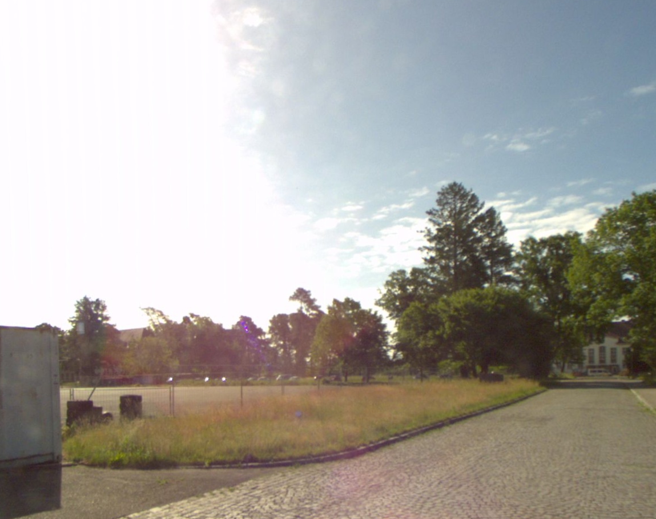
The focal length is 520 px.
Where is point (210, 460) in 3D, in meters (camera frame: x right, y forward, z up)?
(-2.24, 9.15, -3.76)

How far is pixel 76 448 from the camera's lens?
10117mm

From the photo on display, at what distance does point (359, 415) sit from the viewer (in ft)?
48.4

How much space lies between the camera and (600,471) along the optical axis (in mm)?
8128

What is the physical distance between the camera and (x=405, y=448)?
1141 cm

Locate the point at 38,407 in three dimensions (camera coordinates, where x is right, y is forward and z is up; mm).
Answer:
(-5410, 8888, -2690)

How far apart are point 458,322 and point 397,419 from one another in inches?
1796

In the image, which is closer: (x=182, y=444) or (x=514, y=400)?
(x=182, y=444)

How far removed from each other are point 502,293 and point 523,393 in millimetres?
27570

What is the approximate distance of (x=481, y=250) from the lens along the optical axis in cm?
7879

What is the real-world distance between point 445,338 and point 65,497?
187 feet

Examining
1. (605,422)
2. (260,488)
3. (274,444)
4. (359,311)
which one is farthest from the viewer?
(359,311)

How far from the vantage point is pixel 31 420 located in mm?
8725

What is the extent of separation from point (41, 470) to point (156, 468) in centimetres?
224

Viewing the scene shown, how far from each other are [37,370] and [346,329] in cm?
6198

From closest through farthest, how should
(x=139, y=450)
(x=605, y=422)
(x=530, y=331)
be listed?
(x=139, y=450)
(x=605, y=422)
(x=530, y=331)

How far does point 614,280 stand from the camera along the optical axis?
52.0m

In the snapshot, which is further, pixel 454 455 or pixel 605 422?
pixel 605 422

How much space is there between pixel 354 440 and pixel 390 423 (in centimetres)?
326

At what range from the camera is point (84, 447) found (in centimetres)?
1023

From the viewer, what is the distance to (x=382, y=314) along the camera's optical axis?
67844mm

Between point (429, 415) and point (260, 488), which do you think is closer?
point (260, 488)

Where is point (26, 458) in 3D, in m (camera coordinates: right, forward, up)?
(-5.51, 8.45, -3.53)
